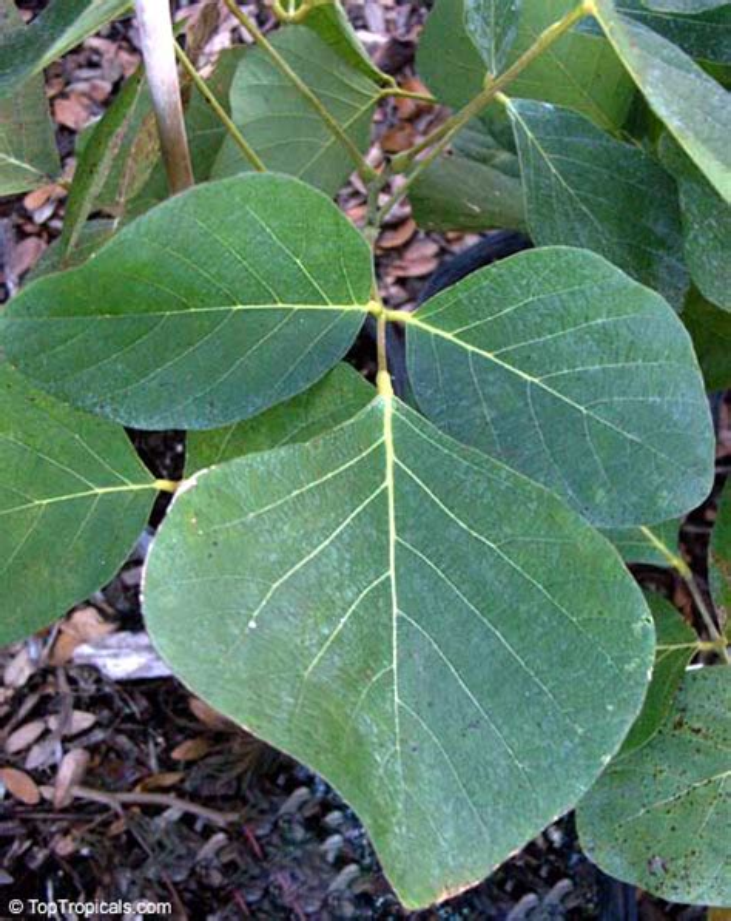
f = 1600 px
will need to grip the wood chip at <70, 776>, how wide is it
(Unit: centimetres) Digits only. 1.4
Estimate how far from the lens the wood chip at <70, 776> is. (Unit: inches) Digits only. 33.2
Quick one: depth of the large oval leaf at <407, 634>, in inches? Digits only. 19.2
